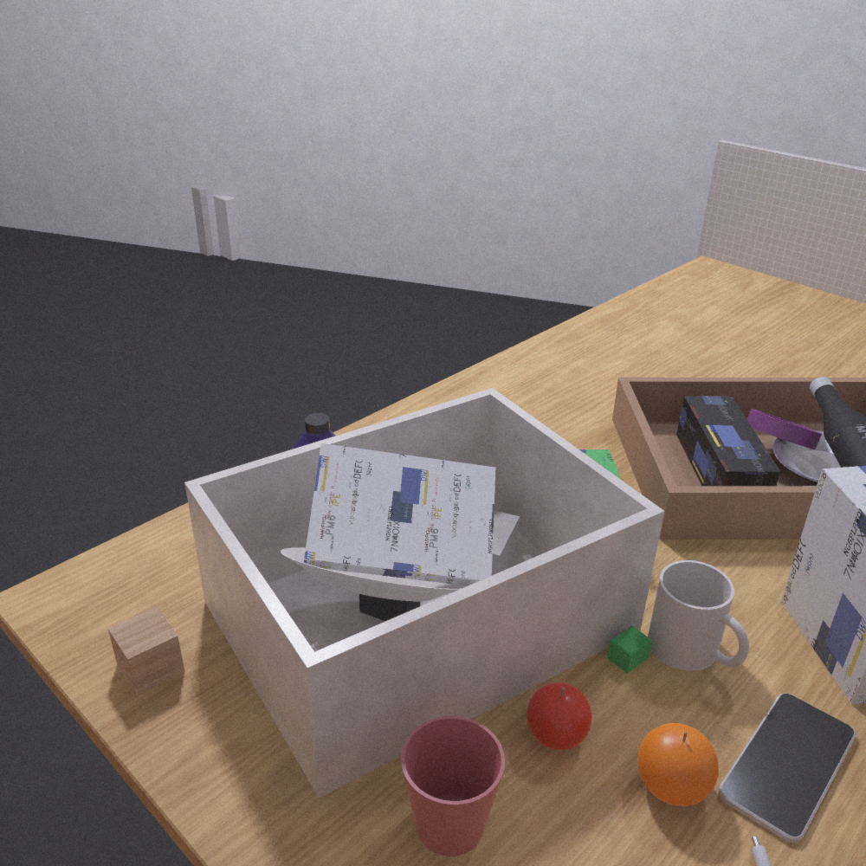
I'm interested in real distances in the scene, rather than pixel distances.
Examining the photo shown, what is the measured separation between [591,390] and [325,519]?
0.70 metres

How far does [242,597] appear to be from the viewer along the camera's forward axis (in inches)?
32.44

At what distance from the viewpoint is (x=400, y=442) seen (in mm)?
1031

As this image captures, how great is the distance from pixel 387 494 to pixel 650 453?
42.7cm

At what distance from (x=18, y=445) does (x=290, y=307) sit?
46.88 inches

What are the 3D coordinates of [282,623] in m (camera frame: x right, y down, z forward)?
(-0.128, 0.163, 0.734)

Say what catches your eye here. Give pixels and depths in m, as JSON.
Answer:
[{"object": "box", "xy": [723, 444], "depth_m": 1.168}, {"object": "mug", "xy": [691, 625], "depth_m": 0.886}]

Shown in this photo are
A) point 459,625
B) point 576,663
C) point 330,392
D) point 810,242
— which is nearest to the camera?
point 459,625

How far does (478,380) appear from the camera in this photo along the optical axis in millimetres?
1460

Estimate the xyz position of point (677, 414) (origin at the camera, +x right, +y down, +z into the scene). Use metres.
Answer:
(0.383, -0.029, 1.343)

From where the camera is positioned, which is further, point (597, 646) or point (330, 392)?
point (330, 392)

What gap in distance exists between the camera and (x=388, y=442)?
3.347ft

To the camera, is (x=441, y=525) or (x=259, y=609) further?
(x=441, y=525)

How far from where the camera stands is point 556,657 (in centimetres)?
89.5

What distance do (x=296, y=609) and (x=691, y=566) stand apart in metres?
0.45

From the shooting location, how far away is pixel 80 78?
11.697ft

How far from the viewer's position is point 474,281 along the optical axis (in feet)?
11.46

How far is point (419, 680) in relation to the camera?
78.3cm
